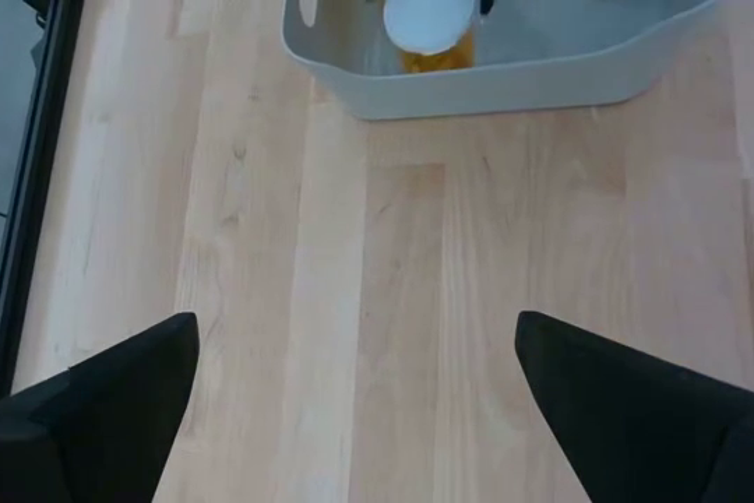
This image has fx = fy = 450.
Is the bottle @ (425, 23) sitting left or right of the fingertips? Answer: Right.
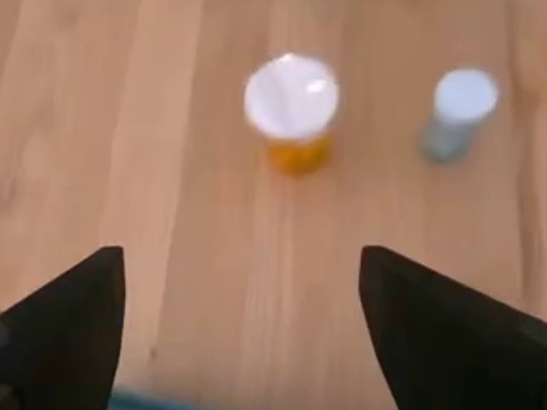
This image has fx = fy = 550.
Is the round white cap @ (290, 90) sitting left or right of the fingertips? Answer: Right.
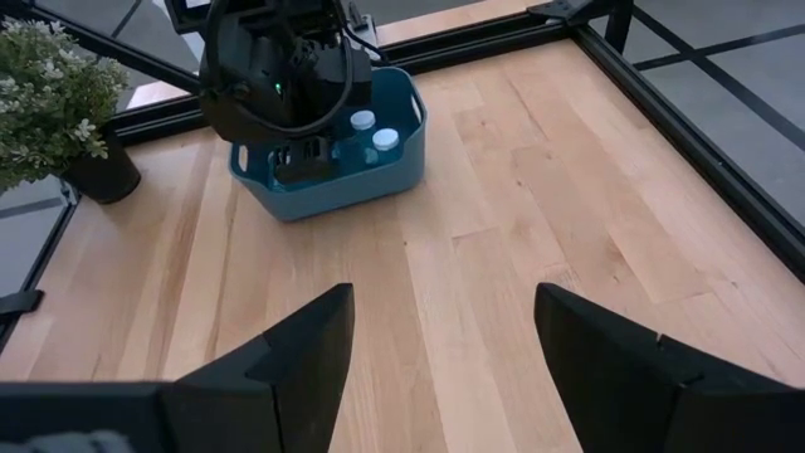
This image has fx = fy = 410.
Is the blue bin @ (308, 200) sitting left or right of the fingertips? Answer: Left.
